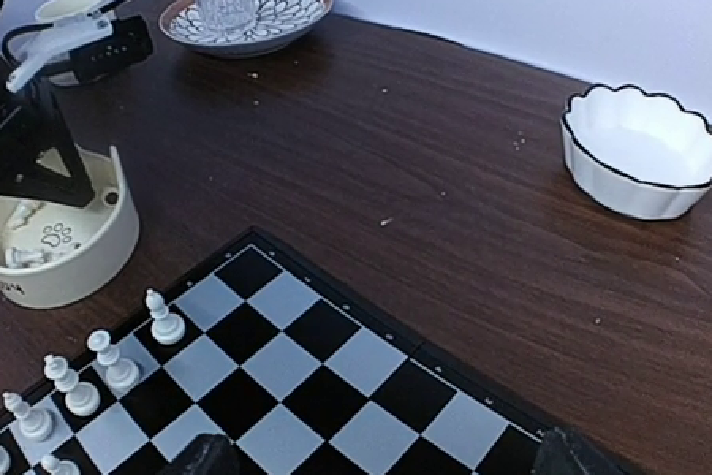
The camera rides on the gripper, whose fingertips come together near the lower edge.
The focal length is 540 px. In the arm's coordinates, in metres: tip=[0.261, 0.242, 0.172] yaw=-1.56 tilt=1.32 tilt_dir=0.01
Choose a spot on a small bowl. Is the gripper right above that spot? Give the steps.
Small bowl: at (643, 155)
Where the gripper would land: below the image
Error right in the image ~ 0.220 m
Error up in the image ~ 0.303 m
Image right, in the arm's axes = (cos(yaw), sin(yaw)) = (cos(-1.56), sin(-1.56)) = (0.011, -1.000)
Image up, in the arm's axes = (-sin(yaw), cos(yaw)) = (1.000, 0.011)
Move = error right * image right + error up * image up = 0.220 * (0.011, -1.000) + 0.303 * (1.000, 0.011) = (0.305, -0.217) m
New position = tip + move = (0.261, 0.242) + (0.305, -0.217) = (0.566, 0.025) m
Distance to move = sqrt(0.305**2 + (-0.217)**2) = 0.374 m
Lined up (within 0.02 m)? 0.374 >= 0.02, so no
